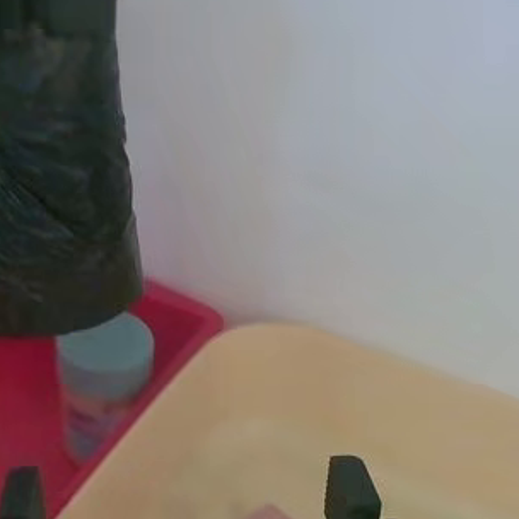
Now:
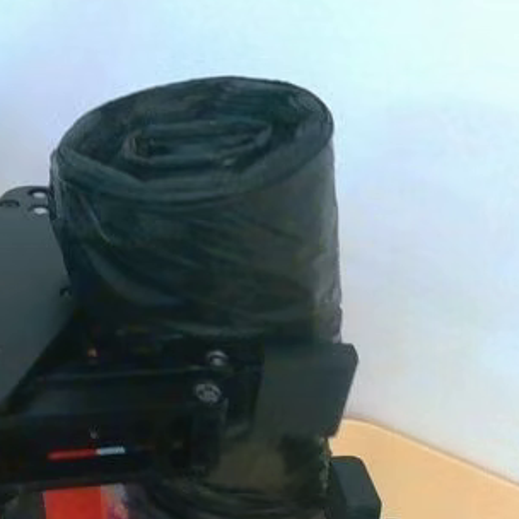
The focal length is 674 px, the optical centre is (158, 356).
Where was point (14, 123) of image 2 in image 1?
out of view
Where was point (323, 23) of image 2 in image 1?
out of view
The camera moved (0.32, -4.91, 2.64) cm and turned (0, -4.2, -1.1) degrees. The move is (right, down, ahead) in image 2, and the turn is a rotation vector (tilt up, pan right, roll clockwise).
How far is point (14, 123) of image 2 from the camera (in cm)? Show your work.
Match in image 1: out of view, so can't triangulate
Estimated depth ~ 37.7 cm
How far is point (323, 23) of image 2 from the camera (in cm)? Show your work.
Match in image 1: out of view, so can't triangulate
Estimated depth ~ 25.5 cm
